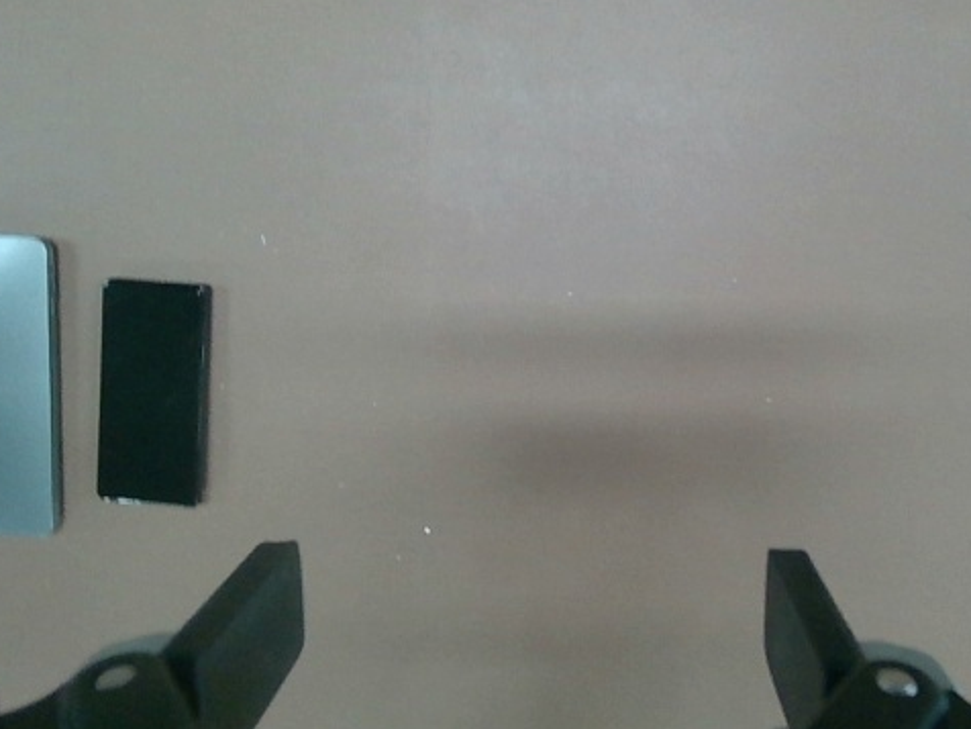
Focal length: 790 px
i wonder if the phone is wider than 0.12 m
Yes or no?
No
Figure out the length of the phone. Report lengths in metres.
0.16 m
